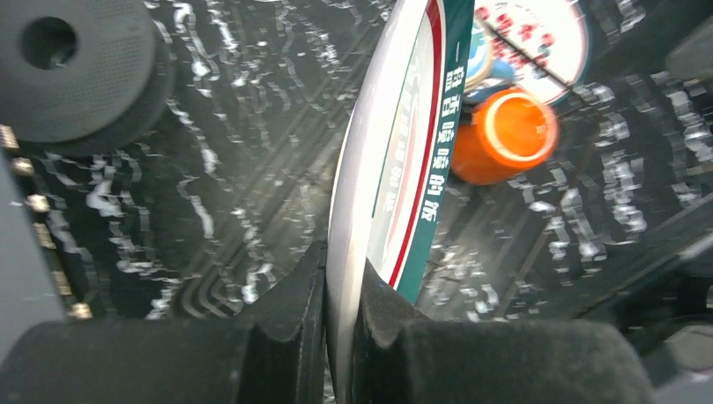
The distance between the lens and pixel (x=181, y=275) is 17 in.
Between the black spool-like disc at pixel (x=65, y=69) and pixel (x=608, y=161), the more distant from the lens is pixel (x=608, y=161).
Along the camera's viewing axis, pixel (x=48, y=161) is 16 in out.
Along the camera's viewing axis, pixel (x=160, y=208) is 17 in out.
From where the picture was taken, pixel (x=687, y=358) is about 20 in away.
